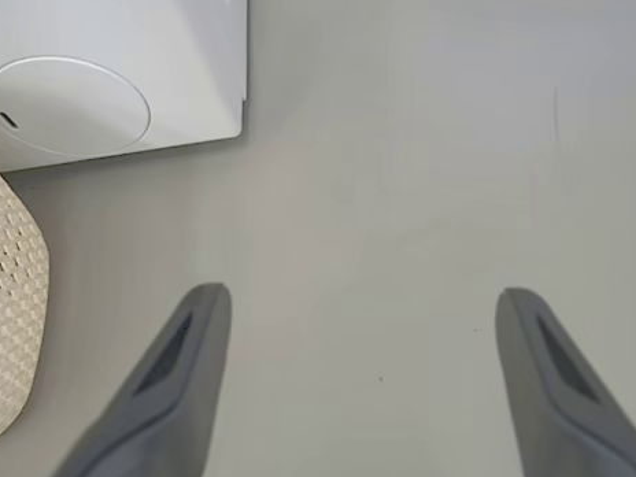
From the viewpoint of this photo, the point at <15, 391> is 44 centimeters away.
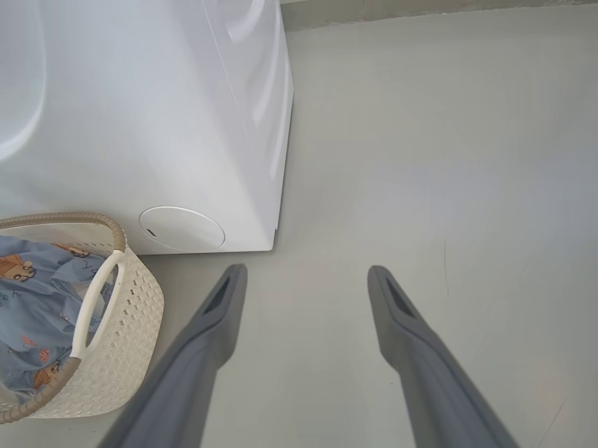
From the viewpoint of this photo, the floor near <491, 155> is 49 centimeters away.
